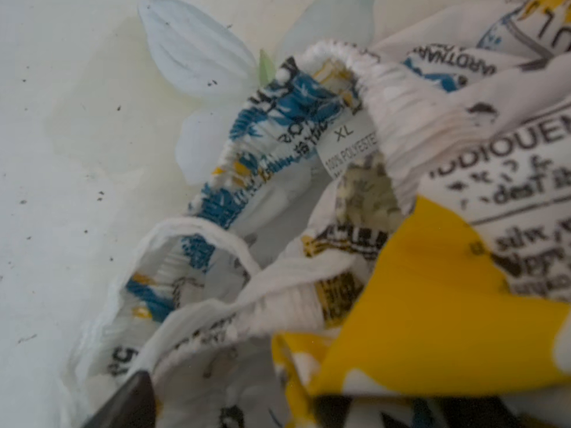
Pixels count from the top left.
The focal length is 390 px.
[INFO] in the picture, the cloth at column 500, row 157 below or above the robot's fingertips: above
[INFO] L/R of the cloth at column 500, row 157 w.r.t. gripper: right
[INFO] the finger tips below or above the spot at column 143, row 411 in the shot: above
